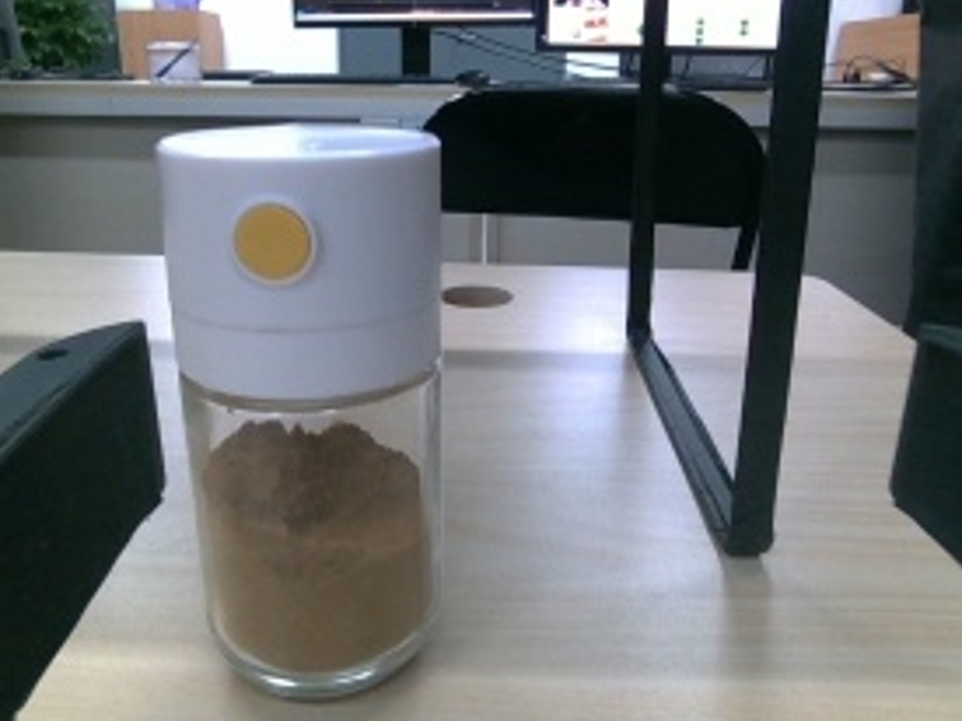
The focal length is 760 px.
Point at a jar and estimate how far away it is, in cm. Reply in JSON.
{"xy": [302, 204], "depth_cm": 13.8}
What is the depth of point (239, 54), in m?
4.54
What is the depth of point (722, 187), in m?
0.91
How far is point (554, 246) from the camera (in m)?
1.53
